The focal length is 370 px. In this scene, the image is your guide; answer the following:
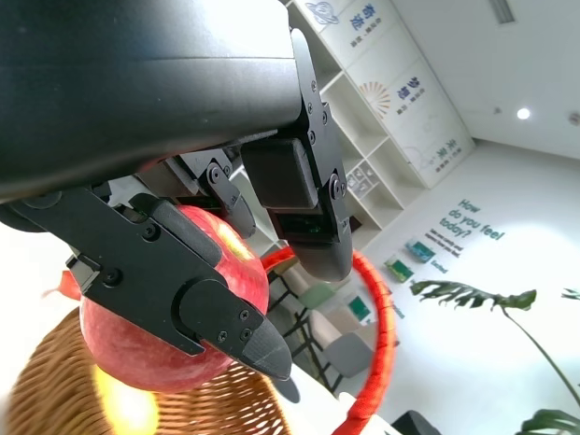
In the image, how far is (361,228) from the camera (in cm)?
424.6

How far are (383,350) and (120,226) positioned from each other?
0.13 meters

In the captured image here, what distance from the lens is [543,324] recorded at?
95.53 inches

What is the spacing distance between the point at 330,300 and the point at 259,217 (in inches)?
43.71

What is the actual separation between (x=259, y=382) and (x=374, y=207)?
390.8 centimetres

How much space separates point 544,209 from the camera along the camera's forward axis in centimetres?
292.3

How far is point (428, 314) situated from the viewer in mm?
3061

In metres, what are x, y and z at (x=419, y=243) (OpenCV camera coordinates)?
(1.275, 0.252, 3.599)

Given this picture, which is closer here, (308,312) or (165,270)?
(165,270)

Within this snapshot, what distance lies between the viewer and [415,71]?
3593 mm

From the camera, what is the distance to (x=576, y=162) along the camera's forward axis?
2982mm

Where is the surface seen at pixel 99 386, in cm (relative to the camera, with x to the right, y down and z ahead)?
(-8.9, 8.0, 17.4)

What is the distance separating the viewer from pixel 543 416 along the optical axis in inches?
51.22

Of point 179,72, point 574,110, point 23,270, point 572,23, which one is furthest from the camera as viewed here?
point 574,110

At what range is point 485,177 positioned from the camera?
139.61 inches

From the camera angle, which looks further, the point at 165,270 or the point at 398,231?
the point at 398,231

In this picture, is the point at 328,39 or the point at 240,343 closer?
the point at 240,343

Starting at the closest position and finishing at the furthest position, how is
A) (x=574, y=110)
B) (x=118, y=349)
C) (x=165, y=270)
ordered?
(x=165, y=270), (x=118, y=349), (x=574, y=110)

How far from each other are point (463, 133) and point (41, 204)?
14.400 feet

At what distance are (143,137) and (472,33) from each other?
11.267 ft

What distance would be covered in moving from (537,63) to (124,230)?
3249mm

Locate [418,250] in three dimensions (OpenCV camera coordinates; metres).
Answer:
(1.248, 0.321, 3.549)

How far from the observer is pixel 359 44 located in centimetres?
339.3
